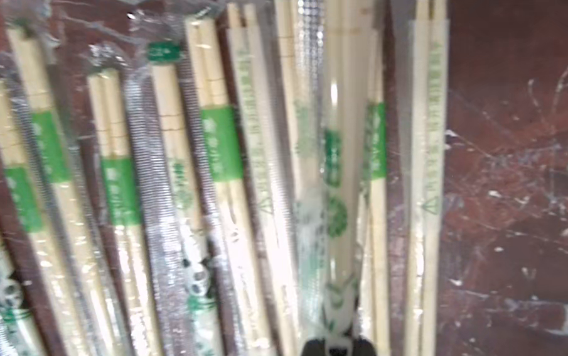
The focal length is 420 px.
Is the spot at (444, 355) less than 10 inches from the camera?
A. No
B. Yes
B. Yes
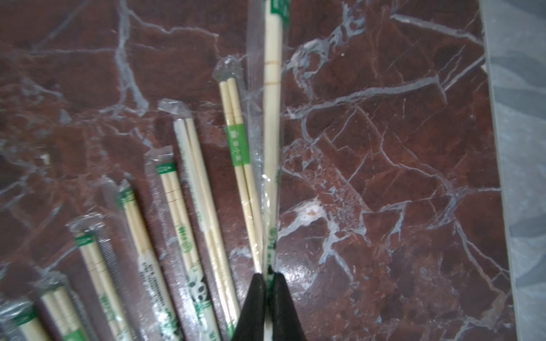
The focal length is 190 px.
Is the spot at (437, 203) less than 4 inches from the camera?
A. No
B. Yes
A. No
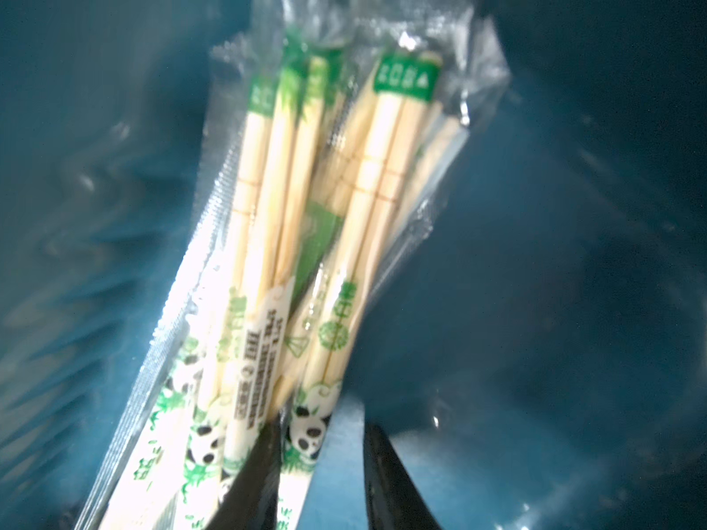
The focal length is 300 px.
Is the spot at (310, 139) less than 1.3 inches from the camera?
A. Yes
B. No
B. No
